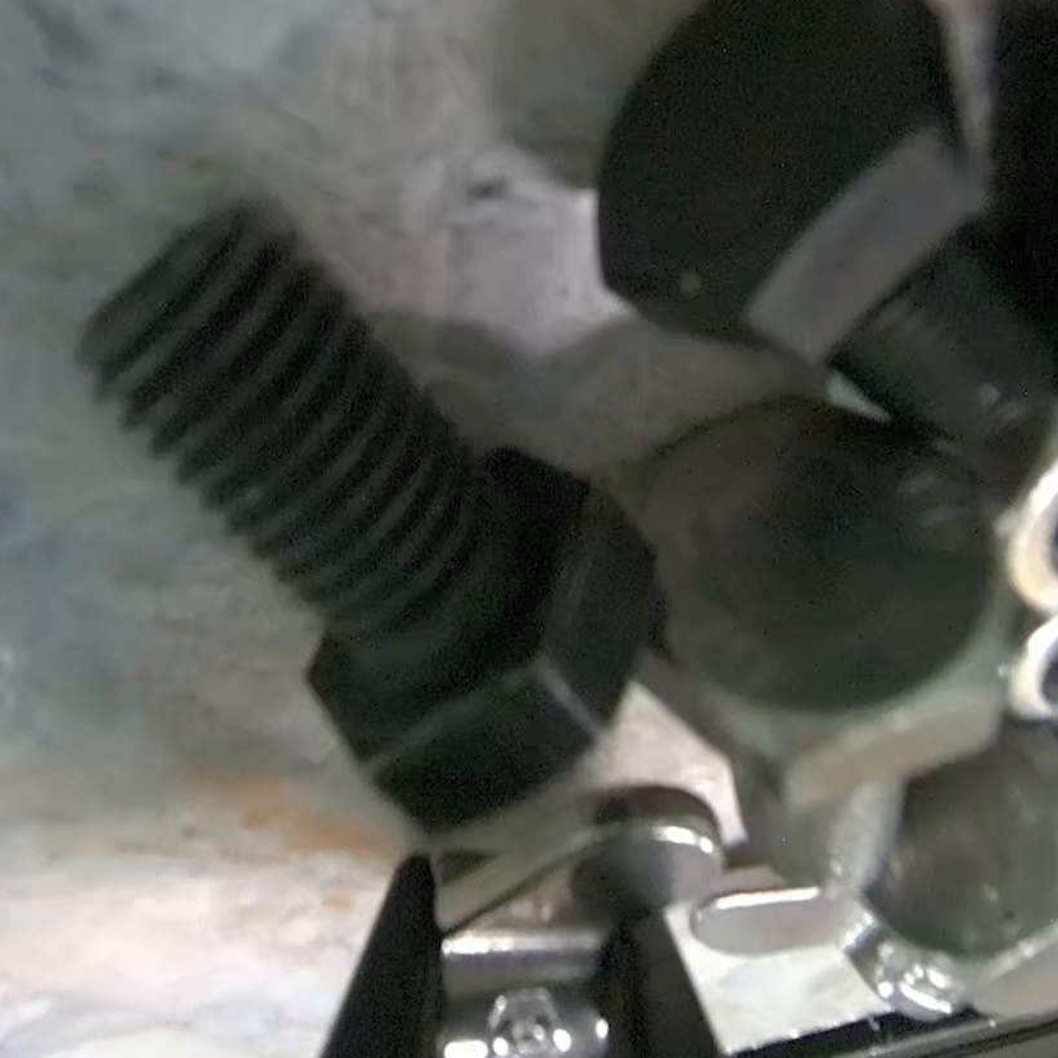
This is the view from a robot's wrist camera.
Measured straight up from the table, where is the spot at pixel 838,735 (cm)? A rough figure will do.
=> 2 centimeters
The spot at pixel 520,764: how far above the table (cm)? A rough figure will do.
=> 2 centimeters
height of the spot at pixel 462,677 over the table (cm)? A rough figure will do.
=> 2 centimeters
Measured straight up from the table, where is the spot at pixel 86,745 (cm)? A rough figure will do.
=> 0 centimeters
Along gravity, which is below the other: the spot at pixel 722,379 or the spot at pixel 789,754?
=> the spot at pixel 722,379
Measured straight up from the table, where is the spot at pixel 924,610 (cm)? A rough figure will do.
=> 2 centimeters
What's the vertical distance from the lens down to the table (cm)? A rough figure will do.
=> 5 centimeters
